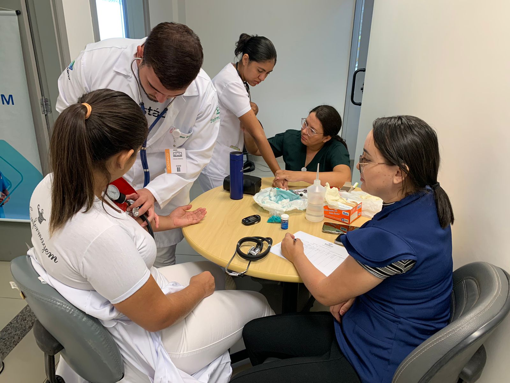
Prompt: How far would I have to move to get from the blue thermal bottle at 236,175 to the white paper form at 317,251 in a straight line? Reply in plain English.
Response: roughly 57cm

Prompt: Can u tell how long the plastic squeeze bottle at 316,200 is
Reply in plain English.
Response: Estimated 23cm.

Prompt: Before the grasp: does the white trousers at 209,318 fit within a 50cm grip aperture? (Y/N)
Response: Y.

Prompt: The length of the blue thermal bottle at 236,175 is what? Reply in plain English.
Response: Around 21cm, longest side.

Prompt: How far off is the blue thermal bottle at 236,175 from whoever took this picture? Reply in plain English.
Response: 180cm.

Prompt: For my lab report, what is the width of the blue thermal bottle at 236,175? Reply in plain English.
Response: It measures about 5cm.

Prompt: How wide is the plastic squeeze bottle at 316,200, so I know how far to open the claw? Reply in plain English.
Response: Looks like 6cm.

